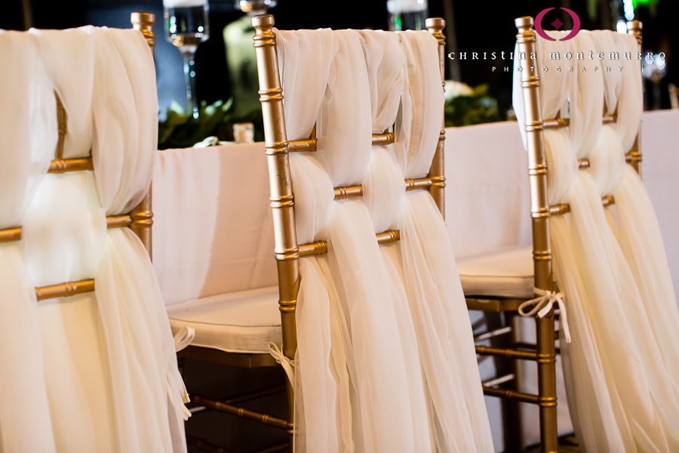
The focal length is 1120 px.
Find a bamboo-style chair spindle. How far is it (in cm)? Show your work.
Location: (279, 189)
Opposite edges: (267, 14), (291, 449)
Apparent size = sqrt((291 - 267)^2 + (449 - 14)^2) = 436 px
Physical size ≈ 59.3 cm
Depth = focal length * physical size / apparent size = 1120 * 59.3 / 436 = 152.3 cm
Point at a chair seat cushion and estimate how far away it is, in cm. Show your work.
Location: (232, 319)
Opposite edges: (170, 321), (279, 319)
Apparent size = sqrt((279 - 170)^2 + (321 - 319)^2) = 109 px
Physical size ≈ 16.2 cm
Depth = focal length * physical size / apparent size = 1120 * 16.2 / 109 = 166.5 cm
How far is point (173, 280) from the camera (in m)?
1.80
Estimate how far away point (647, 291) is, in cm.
195.9
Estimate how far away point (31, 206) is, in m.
1.39
